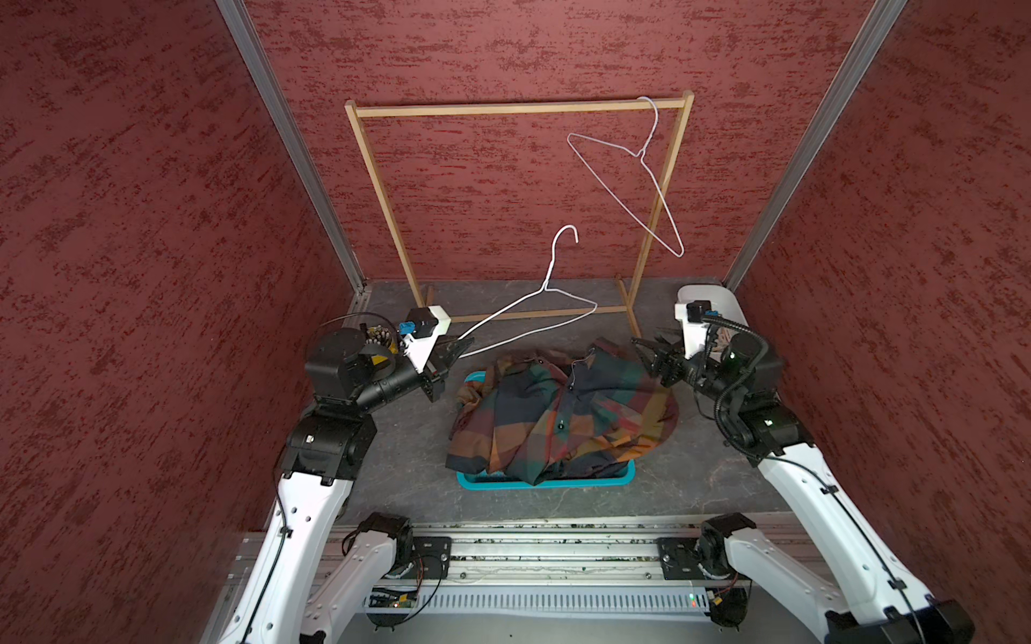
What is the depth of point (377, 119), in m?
0.88
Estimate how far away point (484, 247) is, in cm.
116.2
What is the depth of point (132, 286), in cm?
55.2
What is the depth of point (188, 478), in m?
0.65
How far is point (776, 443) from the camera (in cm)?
50.7
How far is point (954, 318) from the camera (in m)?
0.61
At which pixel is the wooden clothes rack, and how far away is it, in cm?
(359, 109), 67.3 cm
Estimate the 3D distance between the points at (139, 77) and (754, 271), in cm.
140.2
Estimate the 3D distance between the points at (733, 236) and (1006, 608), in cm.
87.5
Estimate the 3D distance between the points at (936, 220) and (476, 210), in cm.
92.2
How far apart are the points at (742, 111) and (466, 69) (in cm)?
60.8
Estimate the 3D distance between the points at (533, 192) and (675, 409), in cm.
62.7
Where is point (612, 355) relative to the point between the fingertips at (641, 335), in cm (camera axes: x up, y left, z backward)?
-4.4, 3.8, -7.1
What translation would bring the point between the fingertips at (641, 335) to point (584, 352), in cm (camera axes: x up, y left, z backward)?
-4.1, 9.2, -9.7
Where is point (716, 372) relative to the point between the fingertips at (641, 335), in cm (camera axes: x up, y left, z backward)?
-5.3, -8.2, 11.6
